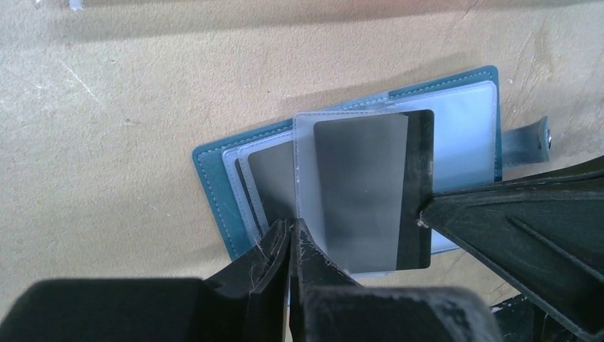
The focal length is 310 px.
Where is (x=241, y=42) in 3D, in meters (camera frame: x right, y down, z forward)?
(-0.029, -0.057, 0.132)

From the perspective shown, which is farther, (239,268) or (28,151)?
(28,151)

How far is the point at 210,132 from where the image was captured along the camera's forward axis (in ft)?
0.456

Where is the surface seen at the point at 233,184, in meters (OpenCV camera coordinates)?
(-0.034, 0.005, 0.143)

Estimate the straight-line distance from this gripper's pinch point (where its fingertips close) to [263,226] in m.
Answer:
0.014

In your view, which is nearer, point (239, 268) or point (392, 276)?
point (239, 268)

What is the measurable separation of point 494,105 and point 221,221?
149mm

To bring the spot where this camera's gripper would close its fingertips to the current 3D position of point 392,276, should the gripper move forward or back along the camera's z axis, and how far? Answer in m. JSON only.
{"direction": "forward", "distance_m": 0.051}

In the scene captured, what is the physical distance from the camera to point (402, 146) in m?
0.147

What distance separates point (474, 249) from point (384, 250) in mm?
42

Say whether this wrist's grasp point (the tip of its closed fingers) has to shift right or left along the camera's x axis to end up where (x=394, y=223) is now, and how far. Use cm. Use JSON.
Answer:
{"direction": "right", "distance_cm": 5.3}

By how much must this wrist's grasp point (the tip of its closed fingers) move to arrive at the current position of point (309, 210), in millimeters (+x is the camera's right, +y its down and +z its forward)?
(9, -7, 4)

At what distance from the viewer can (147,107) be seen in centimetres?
12.8

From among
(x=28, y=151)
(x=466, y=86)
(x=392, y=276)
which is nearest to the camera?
(x=28, y=151)

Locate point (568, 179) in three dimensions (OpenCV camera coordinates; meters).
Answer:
(0.112, 0.003, 0.129)

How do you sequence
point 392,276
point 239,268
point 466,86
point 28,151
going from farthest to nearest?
point 392,276
point 466,86
point 28,151
point 239,268

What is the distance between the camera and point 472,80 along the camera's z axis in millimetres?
168

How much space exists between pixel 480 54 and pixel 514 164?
7.7 centimetres

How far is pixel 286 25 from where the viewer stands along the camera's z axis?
136 mm

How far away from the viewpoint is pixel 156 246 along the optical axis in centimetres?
14.6

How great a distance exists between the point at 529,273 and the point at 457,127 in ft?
0.239

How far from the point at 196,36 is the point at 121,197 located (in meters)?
0.077

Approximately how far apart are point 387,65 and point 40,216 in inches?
6.78

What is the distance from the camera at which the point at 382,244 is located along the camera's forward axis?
0.523ft

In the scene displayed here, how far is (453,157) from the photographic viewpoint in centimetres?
15.3

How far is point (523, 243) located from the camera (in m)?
0.132

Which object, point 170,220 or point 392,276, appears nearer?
point 170,220
